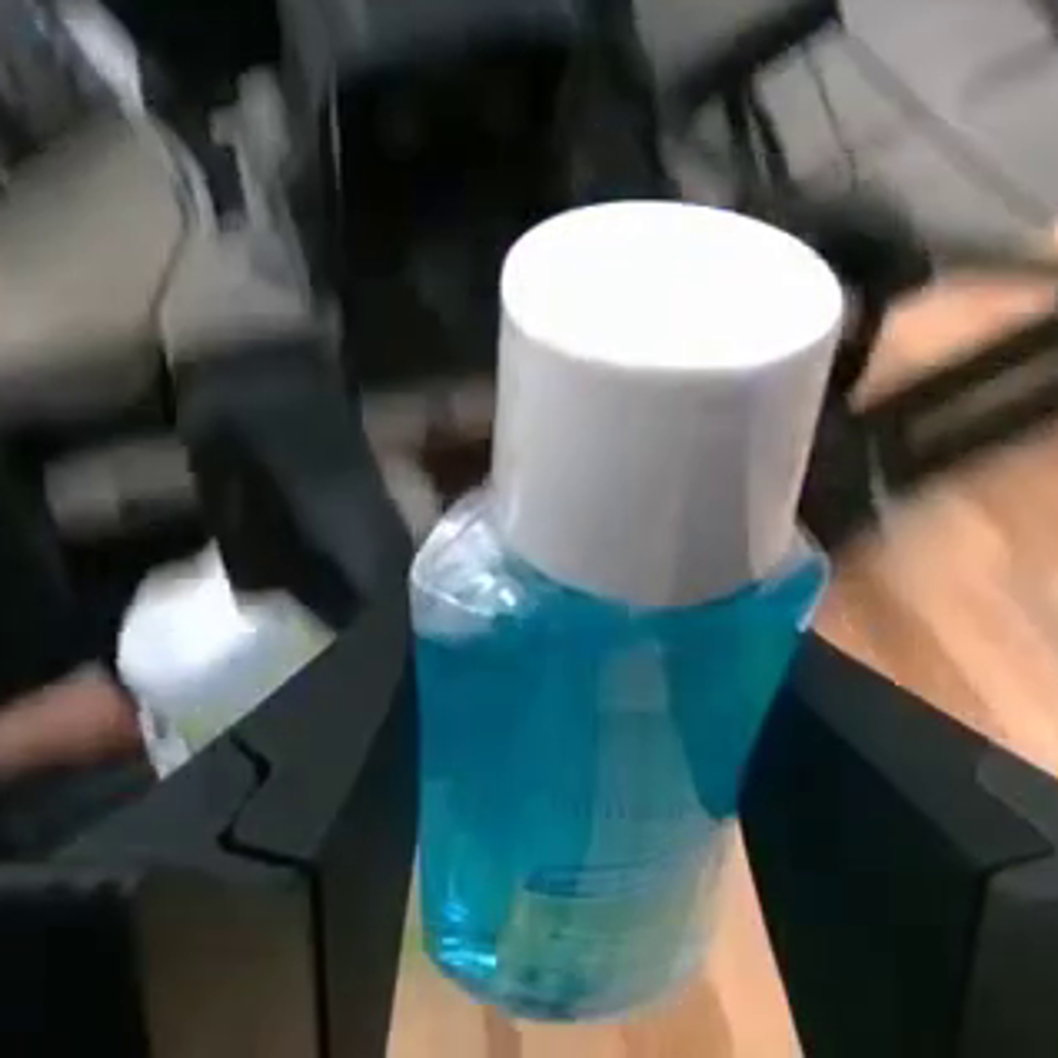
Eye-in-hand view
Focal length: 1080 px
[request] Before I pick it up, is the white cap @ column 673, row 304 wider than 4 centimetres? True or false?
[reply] false
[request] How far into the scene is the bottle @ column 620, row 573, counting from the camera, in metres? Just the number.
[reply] 0.073
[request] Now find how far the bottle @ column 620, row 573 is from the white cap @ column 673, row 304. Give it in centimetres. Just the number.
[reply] 1.9
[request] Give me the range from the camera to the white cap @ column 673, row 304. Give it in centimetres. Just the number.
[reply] 6.8
